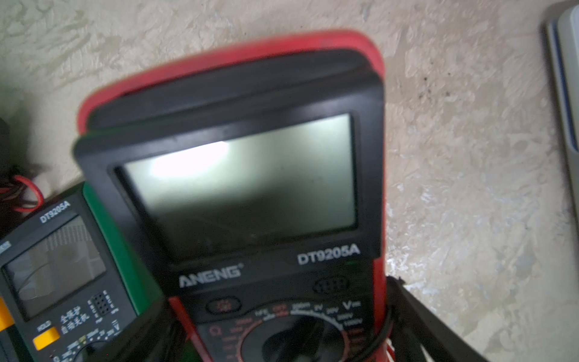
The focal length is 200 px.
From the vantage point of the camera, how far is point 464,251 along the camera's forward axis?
0.134 meters

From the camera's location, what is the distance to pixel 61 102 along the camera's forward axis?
0.144m

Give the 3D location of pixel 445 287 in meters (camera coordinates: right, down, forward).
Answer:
(0.106, 0.068, 0.135)

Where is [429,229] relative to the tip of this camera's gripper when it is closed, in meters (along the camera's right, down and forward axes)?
(0.094, -0.020, 0.039)

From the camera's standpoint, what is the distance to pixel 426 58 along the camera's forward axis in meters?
0.129

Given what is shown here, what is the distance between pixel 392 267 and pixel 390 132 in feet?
0.275

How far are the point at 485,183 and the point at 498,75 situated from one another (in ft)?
0.209

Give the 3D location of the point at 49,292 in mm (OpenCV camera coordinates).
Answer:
(-140, 62, 120)

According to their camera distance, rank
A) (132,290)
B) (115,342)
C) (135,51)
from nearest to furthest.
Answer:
(115,342) → (132,290) → (135,51)

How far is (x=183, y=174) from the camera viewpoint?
0.182 ft

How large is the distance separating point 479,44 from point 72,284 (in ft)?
0.928

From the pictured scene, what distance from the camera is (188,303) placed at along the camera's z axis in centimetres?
7.3

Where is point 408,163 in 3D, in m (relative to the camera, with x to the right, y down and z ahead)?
(0.080, -0.010, 0.133)

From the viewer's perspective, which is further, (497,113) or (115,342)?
(497,113)

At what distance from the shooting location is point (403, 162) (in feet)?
0.438

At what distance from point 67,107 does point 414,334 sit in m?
0.237

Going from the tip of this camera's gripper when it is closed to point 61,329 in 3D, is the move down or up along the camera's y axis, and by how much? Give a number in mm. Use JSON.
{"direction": "down", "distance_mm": 31}

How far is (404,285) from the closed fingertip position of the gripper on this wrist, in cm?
9.1

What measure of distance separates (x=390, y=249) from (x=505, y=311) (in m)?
0.083

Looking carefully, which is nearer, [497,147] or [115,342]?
[115,342]

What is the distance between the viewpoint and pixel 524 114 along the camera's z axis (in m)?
0.128

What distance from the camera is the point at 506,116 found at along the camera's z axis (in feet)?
0.422

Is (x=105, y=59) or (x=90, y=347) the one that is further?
(x=105, y=59)

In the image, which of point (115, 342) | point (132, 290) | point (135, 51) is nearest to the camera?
point (115, 342)

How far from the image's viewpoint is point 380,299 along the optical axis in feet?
0.251

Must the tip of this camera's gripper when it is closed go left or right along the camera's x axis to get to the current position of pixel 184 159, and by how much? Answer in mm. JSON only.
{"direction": "left", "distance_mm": 28}

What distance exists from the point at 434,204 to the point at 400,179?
28 mm
